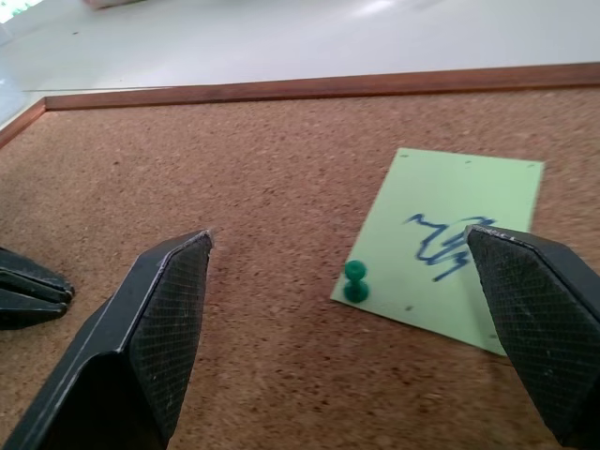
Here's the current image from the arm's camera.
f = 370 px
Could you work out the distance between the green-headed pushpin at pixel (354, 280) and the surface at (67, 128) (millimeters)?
approx 240 mm
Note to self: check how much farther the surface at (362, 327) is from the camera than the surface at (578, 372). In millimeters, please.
The surface at (362, 327) sits 45 mm further back.
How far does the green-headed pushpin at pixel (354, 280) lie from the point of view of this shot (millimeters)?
107 mm from the camera.
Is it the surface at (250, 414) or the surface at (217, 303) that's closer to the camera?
The surface at (250, 414) is closer to the camera.
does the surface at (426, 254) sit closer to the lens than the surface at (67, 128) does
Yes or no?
yes
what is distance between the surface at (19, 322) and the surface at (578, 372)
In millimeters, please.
Straight line: 168 mm.
